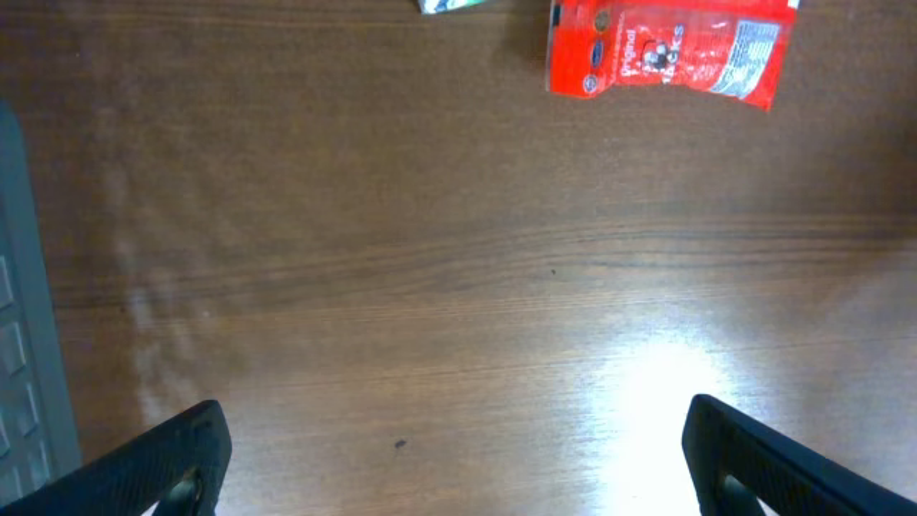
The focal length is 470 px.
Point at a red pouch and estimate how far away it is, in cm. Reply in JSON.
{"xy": [708, 45], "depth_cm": 26.4}
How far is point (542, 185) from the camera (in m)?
0.315
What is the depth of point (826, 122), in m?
0.328
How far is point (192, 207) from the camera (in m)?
0.292
